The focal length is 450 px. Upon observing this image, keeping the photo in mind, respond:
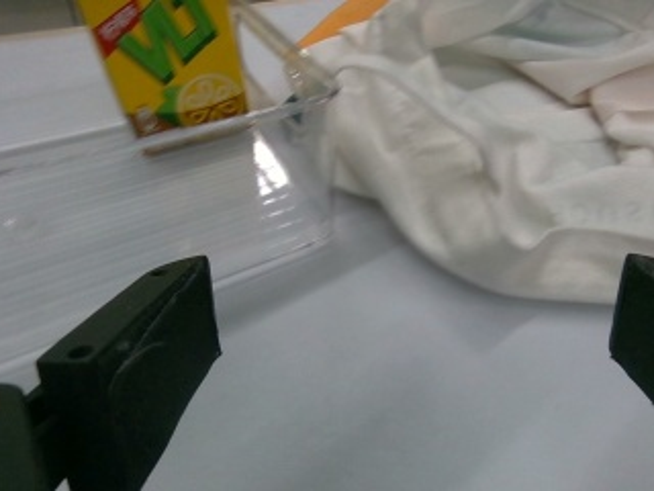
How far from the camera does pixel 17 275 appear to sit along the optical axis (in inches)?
7.98

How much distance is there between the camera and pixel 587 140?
277mm

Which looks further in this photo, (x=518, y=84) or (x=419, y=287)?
(x=518, y=84)

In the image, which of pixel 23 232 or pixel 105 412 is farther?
pixel 23 232

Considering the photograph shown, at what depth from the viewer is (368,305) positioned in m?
0.19

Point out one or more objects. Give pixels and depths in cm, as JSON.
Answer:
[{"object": "carton", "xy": [166, 62], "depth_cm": 23.1}, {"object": "tray wall", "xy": [117, 205], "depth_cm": 23.2}, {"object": "bag", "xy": [589, 152], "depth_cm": 26.7}]

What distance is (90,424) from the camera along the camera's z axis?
6.4 cm

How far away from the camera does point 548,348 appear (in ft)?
0.58

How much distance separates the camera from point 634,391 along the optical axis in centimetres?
16.2

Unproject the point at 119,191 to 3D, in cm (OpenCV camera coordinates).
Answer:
(-10.6, -2.8, 24.0)

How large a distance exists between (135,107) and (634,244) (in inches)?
9.71

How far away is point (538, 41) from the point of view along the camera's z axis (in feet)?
1.06

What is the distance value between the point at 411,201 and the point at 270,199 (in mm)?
77

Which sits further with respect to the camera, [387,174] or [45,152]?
[45,152]

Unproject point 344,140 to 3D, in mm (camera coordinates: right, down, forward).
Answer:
(9, -51, 216)

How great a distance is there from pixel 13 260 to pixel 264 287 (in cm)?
11.2

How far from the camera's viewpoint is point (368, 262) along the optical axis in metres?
0.21

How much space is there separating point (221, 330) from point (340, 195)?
97 mm
